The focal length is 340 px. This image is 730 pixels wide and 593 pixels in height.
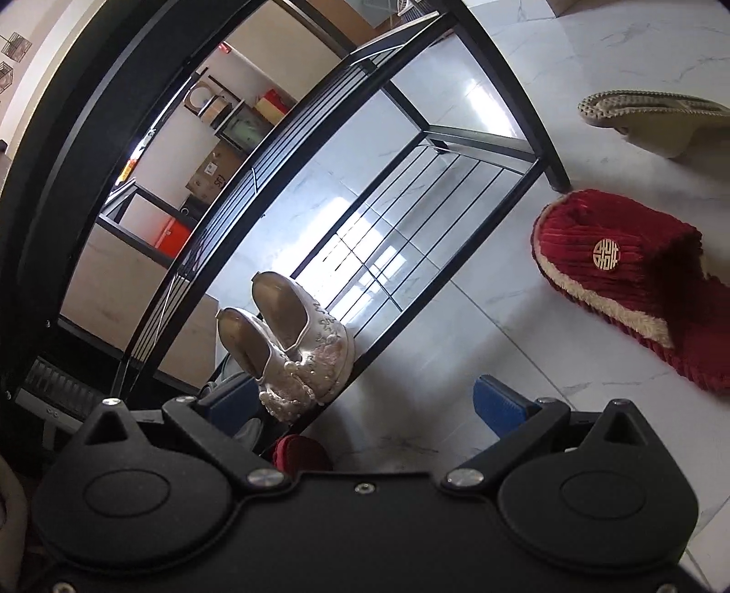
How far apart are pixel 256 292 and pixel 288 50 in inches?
86.74

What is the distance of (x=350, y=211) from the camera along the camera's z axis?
23.13 inches

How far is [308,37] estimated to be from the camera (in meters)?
1.782

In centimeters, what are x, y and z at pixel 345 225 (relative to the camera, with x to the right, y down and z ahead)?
(-4.5, -15.9, 69.2)

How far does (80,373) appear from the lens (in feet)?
1.783

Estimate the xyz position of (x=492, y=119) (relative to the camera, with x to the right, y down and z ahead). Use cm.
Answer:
(22.8, -33.4, 53.0)

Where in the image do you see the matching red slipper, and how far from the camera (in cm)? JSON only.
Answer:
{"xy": [639, 283], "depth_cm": 20.6}

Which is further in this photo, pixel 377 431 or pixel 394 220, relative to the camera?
pixel 394 220

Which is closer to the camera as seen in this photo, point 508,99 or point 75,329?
point 508,99

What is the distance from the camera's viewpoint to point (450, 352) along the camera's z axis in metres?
0.371

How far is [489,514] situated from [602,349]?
0.276m

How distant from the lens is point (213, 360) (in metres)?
0.867

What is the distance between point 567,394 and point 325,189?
0.824 meters

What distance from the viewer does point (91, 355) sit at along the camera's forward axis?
553 mm

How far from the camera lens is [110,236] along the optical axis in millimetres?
840

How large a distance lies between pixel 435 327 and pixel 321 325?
0.137 metres

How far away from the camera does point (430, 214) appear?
0.516 m

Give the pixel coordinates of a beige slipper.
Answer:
(653,123)
